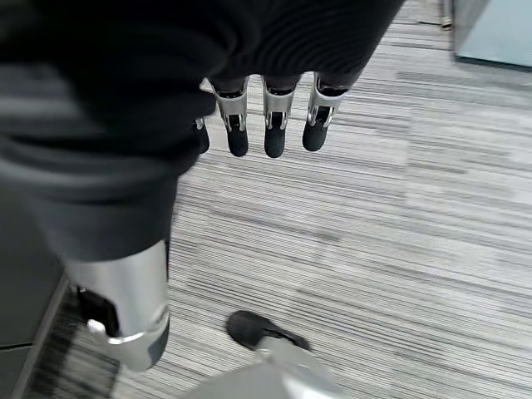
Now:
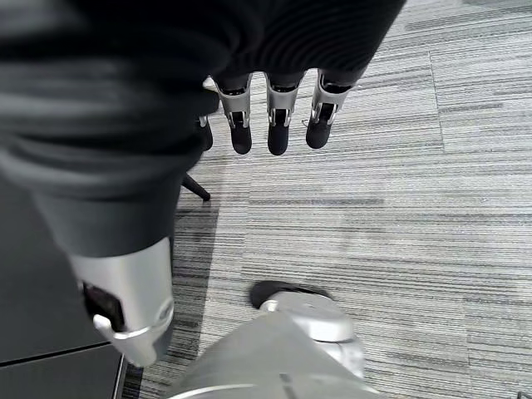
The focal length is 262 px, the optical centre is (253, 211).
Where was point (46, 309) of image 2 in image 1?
out of view
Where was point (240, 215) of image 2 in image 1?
[199, 223]
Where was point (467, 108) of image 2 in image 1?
[434, 168]
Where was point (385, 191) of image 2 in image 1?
[343, 230]
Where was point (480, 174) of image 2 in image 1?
[433, 234]
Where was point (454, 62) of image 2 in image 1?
[431, 120]
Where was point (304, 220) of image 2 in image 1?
[261, 243]
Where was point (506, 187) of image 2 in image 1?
[453, 252]
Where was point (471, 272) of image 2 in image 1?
[406, 327]
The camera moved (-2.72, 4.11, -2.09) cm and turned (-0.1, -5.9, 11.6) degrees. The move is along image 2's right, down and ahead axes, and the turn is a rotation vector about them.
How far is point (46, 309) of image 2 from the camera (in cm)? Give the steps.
Match in image 1: out of view, so can't triangulate
Estimated depth ≈ 31.9 cm
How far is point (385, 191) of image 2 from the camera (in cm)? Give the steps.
Match in image 1: (343, 230)
Lens distortion: small
Corrected for the turn = (343, 230) rotated by (0.1, 5.9, -11.6) degrees = (376, 208)
Disparity in y = 208 − 191 = 17 px
Pixels from centre = 208 − 211 = -3 px
Depth = (focal length × move down − pixels from centre × move ahead) ÷ disparity = (262 × 4.11 − (-3) × (-2.09)) ÷ 17 = (1076.82 − 6.27) ÷ 17 = 1070.55 ÷ 17 = 63.0 cm
